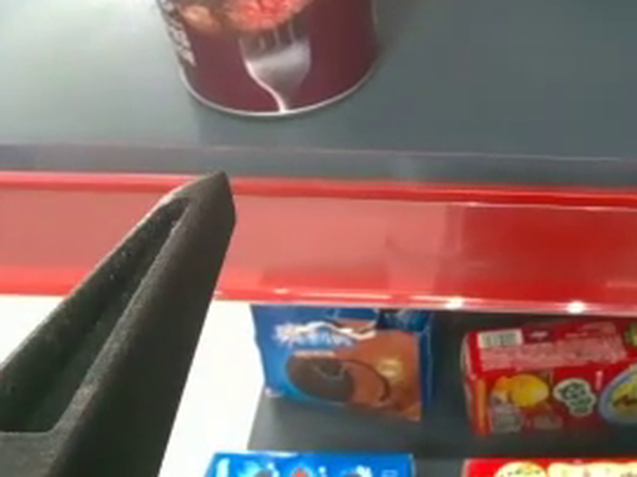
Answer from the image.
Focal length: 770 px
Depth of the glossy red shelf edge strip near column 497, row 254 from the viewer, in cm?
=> 23.5 centimeters
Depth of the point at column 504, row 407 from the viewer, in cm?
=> 60.6 centimeters
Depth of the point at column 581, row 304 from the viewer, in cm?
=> 23.5 centimeters
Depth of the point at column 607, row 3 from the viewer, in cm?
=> 27.9 centimeters
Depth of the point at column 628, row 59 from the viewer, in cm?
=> 25.5 centimeters
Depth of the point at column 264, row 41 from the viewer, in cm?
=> 24.1 centimeters
